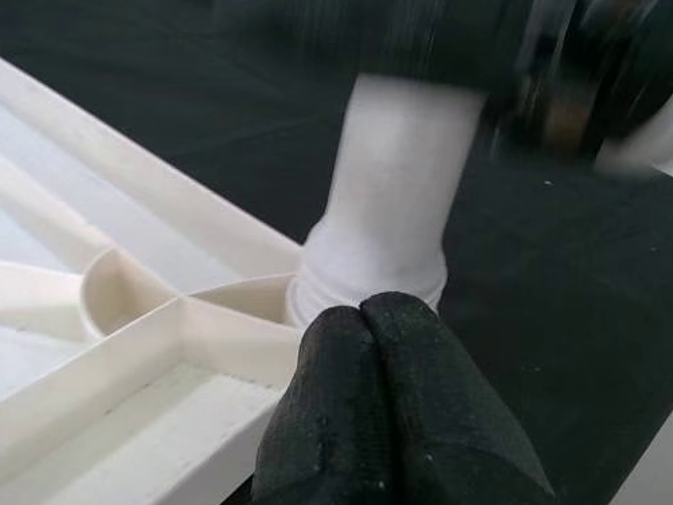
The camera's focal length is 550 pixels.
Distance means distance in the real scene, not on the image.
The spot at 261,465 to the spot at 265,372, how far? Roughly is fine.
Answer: 13 centimeters
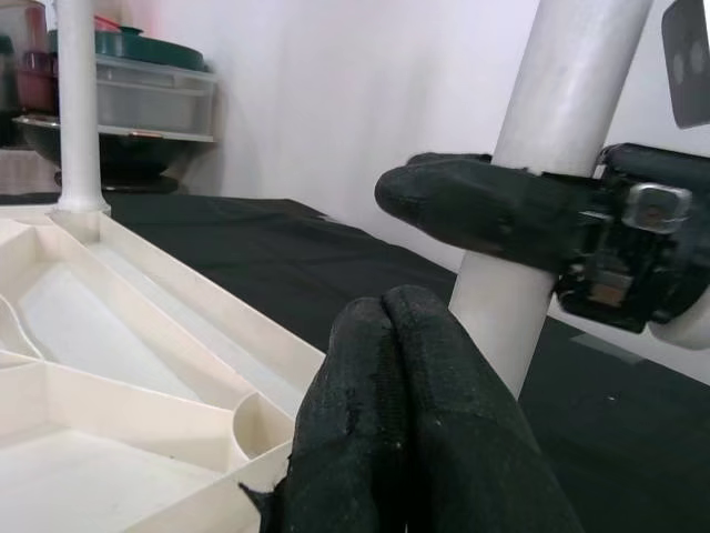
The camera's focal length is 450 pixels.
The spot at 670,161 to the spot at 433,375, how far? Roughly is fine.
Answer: 13 centimeters
